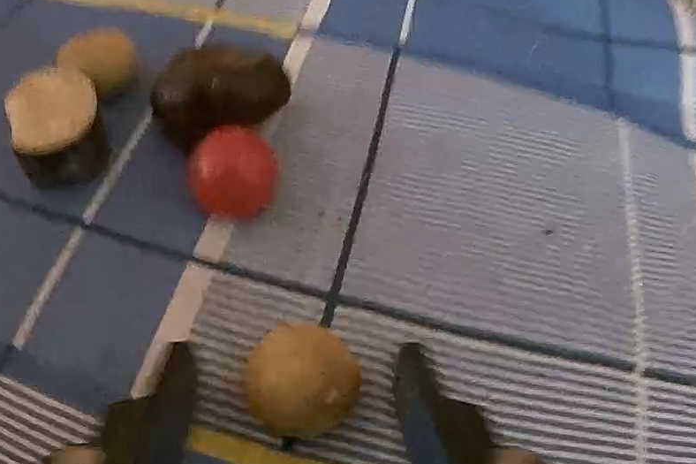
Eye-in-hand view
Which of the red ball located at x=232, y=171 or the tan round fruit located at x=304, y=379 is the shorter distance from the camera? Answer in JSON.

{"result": "tan round fruit"}

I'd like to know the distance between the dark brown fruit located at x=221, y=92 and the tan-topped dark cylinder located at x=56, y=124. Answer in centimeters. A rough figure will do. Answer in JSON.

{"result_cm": 5}

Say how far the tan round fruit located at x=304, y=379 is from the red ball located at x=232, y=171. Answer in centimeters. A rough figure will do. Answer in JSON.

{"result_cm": 6}

